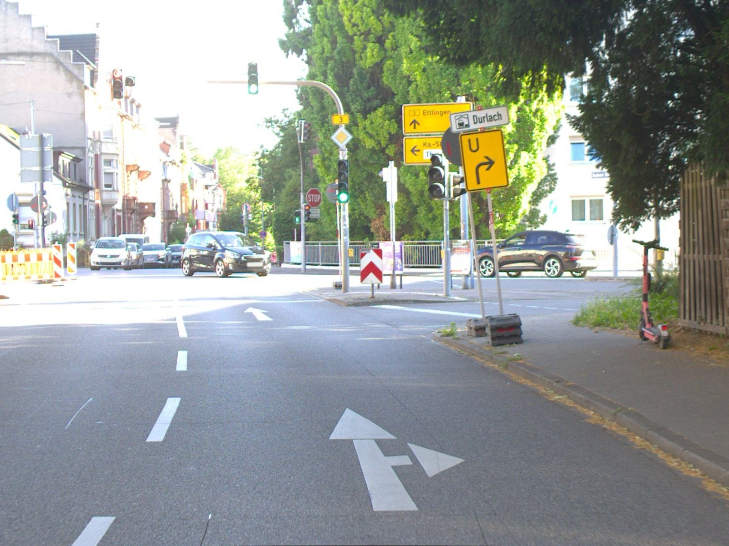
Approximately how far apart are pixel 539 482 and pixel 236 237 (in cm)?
4571

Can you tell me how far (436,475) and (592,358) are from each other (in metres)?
6.77

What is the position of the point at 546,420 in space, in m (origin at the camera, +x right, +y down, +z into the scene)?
(1.36, 1.10, 11.68)

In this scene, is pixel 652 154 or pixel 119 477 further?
pixel 652 154

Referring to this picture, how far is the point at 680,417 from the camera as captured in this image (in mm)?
11213

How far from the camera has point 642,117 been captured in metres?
18.5

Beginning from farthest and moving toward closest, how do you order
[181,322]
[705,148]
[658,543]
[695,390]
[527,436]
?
[181,322] > [705,148] > [695,390] > [527,436] > [658,543]

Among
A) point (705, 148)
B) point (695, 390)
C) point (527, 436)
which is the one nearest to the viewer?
point (527, 436)

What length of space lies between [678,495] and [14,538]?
355cm

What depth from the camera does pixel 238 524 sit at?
770 cm

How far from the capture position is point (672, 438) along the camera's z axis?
423 inches

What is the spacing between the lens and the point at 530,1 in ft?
51.2

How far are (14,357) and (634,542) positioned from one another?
11.0 meters

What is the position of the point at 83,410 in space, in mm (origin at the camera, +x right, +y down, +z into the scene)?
(-2205, 1070, 12234)

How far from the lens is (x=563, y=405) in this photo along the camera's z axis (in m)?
12.7

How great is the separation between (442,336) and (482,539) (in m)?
12.7

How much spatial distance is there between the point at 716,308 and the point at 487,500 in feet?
32.7

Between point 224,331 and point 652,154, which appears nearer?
point 652,154

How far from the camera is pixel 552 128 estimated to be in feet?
210

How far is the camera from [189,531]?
298 inches

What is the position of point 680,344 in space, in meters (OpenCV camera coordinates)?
(3.34, 0.75, 16.52)

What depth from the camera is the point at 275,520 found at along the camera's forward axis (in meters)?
7.82

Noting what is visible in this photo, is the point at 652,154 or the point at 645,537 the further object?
the point at 652,154
